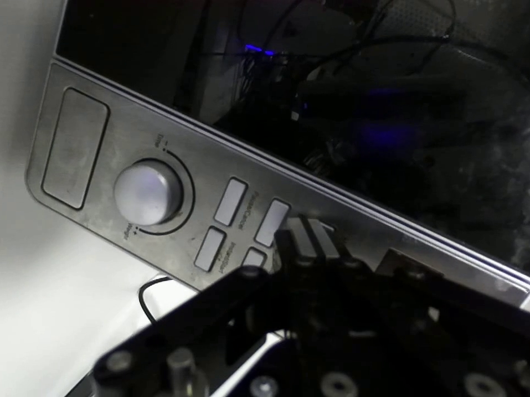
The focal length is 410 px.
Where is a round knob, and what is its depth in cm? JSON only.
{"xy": [147, 191], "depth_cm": 19.0}
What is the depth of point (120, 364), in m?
0.085
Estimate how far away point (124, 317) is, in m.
0.611
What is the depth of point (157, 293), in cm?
70.4
